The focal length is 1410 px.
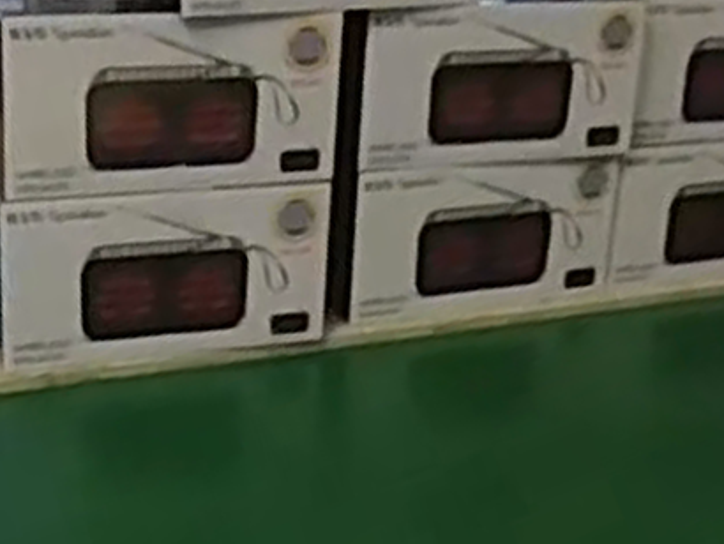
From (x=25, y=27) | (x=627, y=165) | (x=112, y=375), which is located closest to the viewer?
(x=25, y=27)

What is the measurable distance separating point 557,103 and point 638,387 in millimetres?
270

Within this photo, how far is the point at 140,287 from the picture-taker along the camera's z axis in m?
0.831

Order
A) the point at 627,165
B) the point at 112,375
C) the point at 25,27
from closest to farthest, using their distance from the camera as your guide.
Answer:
the point at 25,27 < the point at 112,375 < the point at 627,165

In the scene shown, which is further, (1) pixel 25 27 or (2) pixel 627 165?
(2) pixel 627 165

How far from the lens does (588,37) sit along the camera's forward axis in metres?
0.904

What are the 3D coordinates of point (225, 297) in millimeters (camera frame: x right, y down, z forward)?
(-83, 15, 853)

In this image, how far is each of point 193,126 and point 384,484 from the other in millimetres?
305

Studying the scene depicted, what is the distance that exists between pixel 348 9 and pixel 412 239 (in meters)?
0.164

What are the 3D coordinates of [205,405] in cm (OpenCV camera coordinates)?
(-9.8, 8.3, 88.7)

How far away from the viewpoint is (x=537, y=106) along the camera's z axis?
91.0cm

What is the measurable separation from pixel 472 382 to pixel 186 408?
0.213m

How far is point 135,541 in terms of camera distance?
2.919ft

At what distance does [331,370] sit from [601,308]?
216 mm

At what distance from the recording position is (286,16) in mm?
803

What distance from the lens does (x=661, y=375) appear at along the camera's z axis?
3.552 feet

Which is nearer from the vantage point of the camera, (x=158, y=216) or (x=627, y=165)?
(x=158, y=216)

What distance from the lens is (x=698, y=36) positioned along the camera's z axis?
95.7 centimetres

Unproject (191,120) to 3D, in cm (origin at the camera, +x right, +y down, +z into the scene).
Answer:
(-9.8, -8.7, 80.8)

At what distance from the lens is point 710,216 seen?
40.15 inches

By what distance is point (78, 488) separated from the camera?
86.5 centimetres

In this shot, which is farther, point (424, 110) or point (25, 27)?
point (424, 110)

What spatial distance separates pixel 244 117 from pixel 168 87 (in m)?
0.049
